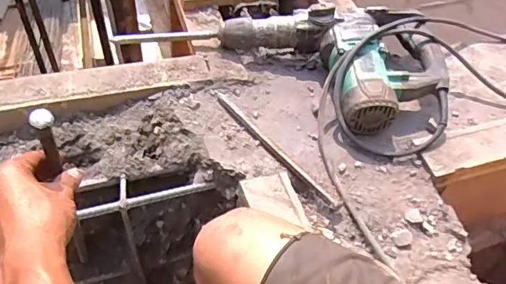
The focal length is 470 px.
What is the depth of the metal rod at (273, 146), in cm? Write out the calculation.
Edge pixels: (215, 93), (335, 208)
Physical size ≈ 24.8 cm
Size in pixels = √((335 − 215)² + (208 − 93)²) = 166 px
Depth = focal length × physical size ÷ size in pixels = 470 × 24.8 ÷ 166 = 70.2 cm
